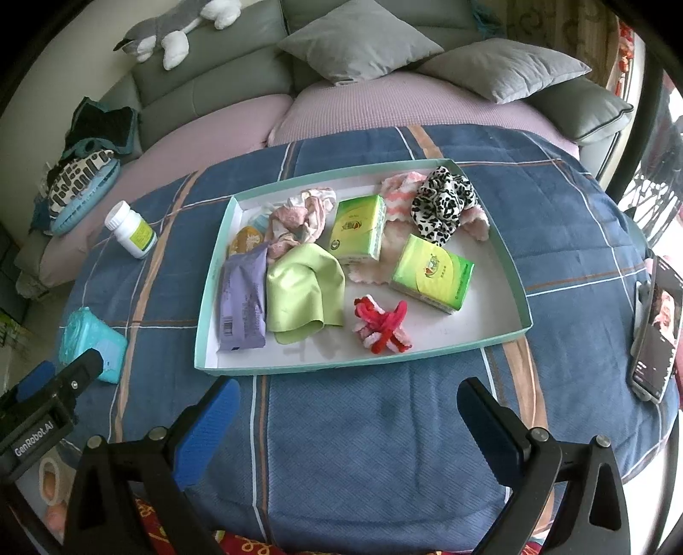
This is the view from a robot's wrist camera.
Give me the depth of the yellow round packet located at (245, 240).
It's about 264 mm away.

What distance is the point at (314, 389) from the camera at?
206 mm, roughly.

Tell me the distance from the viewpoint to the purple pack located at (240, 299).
Somewhere near 234 mm.

